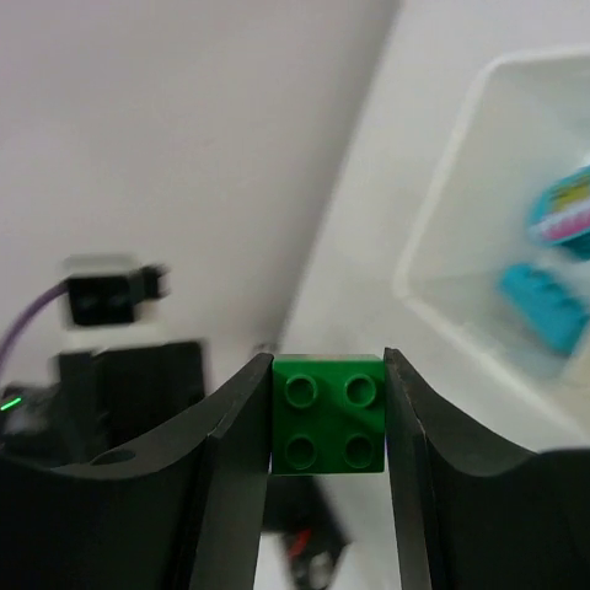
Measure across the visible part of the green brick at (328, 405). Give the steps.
Real size ≈ 3.0 cm
Edge pixels: (328, 357), (328, 472)
Size in the image = 472 - 357 = 115 px
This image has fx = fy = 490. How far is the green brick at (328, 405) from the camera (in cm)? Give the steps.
Depth = focal length * real size / size in the image = 490 * 3.0 / 115 = 12.8 cm
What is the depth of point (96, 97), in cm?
58.4
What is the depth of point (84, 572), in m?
0.047
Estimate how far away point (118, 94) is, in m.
0.591
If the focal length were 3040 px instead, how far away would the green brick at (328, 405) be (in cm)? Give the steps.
Depth = focal length * real size / size in the image = 3040 * 3.0 / 115 = 79.3 cm
